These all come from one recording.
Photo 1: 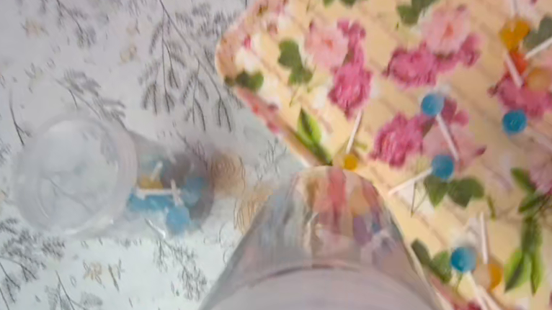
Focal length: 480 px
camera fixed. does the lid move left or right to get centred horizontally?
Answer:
right
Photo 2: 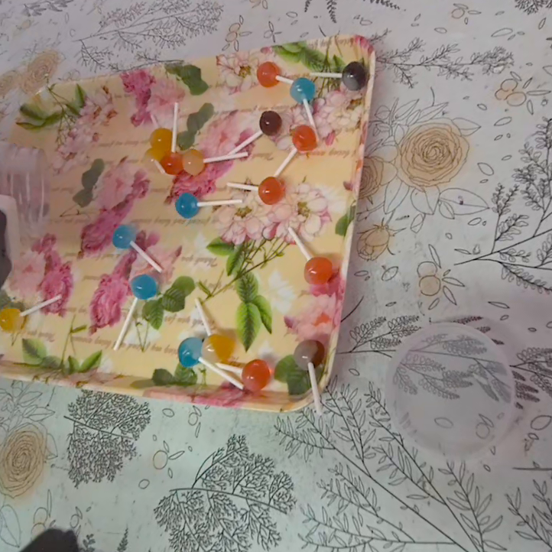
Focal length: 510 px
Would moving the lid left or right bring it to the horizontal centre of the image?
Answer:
left
